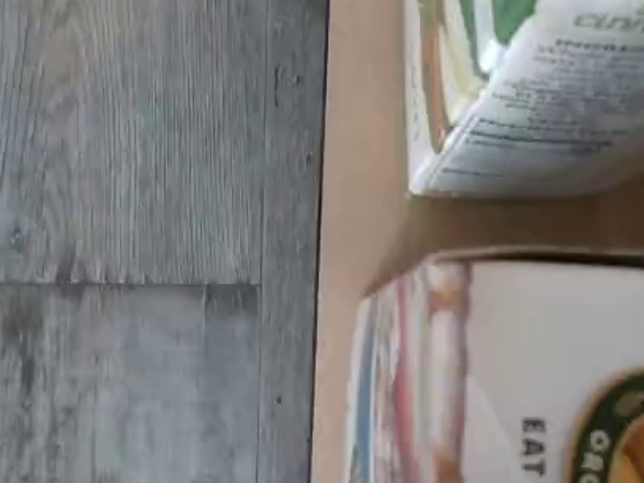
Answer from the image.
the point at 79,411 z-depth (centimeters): 39.3
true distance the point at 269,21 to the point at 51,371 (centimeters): 17.1
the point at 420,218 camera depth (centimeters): 31.6
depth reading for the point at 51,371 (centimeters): 39.6
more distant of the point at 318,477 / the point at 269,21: point at 269,21
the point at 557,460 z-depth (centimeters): 10.4
